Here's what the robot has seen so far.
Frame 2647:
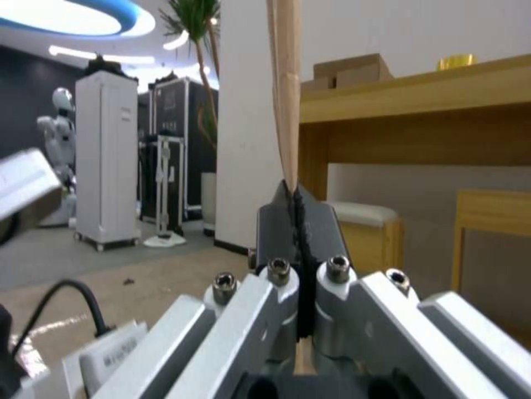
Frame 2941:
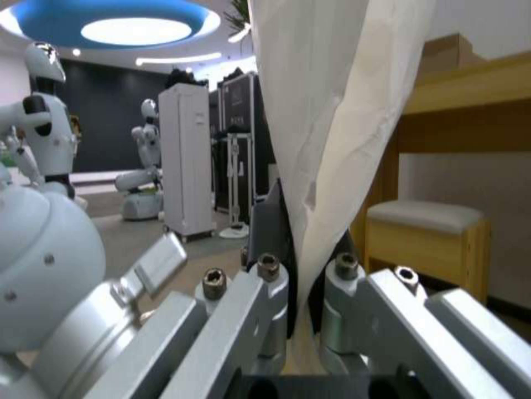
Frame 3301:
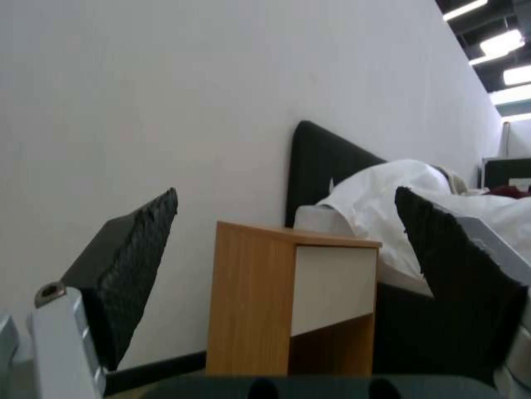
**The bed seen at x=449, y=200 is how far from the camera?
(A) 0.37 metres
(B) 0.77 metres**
B

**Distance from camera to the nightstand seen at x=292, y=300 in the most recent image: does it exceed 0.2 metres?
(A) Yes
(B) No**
A

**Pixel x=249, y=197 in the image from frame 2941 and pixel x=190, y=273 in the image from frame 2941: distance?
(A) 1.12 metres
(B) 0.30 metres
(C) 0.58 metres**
A

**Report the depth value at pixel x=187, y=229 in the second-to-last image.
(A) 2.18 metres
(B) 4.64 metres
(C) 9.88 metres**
A

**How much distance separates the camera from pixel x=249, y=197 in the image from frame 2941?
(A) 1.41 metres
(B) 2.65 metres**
B

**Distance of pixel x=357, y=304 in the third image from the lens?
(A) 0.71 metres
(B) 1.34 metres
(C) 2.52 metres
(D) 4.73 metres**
A

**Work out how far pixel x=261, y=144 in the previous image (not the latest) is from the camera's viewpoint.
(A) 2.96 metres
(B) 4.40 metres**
A

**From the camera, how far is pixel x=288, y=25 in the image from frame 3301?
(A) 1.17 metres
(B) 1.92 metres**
A

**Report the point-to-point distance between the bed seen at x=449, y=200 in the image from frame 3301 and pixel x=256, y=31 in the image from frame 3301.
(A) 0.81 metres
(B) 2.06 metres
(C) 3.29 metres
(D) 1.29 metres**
A

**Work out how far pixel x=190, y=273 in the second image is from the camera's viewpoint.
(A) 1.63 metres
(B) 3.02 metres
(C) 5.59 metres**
A

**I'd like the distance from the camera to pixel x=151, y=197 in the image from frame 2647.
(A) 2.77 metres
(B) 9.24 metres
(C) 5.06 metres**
A

